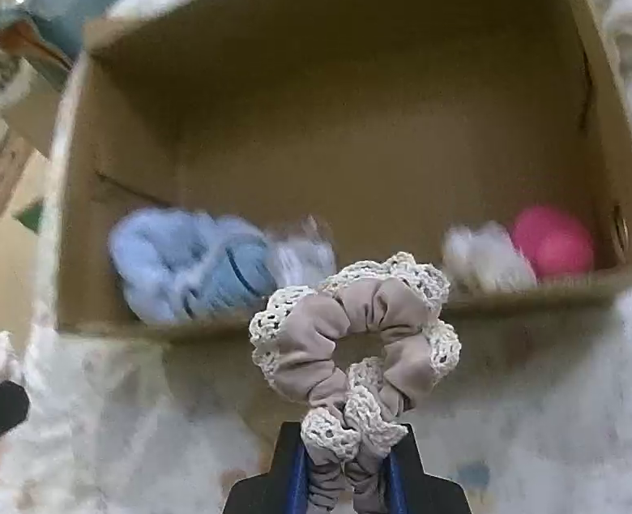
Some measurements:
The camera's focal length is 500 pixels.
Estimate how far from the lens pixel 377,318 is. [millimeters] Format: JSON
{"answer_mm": 114}
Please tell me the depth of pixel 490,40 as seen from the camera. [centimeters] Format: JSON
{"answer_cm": 27.9}
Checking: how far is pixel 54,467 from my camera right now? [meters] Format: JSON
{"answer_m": 0.310}
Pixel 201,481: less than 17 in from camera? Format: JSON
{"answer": true}
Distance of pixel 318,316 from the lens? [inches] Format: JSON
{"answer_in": 4.5}
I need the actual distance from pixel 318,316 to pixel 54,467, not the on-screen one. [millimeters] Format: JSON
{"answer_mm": 310}
